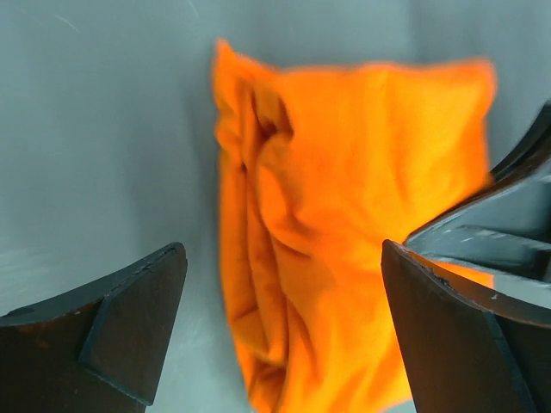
nearest to cam (the surface at 318,322|the surface at 141,373): The surface at 141,373
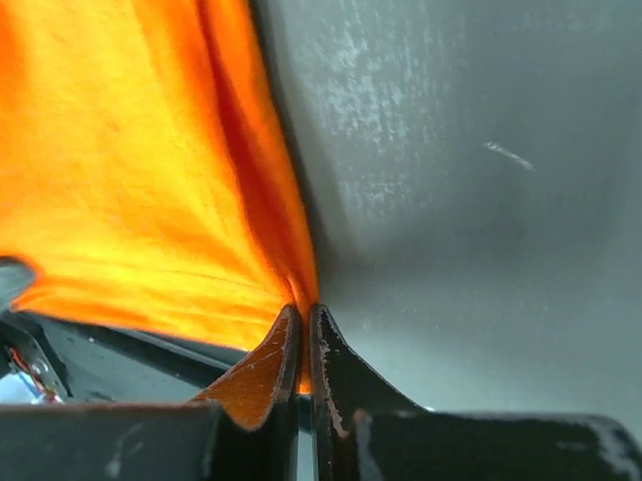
nearest to cam (the surface at 530,343|the surface at 31,324): The surface at 530,343
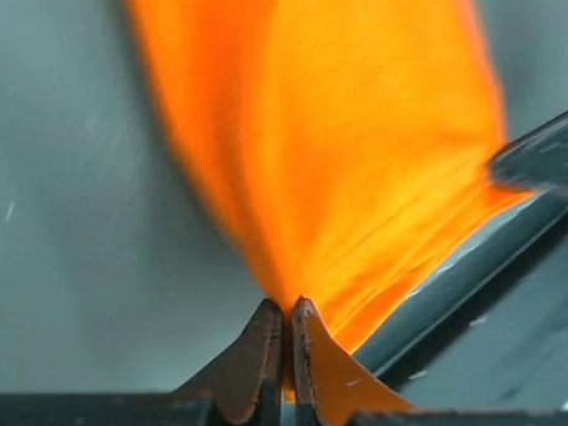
nearest to cam (the surface at 539,329|the surface at 30,213): The surface at 30,213
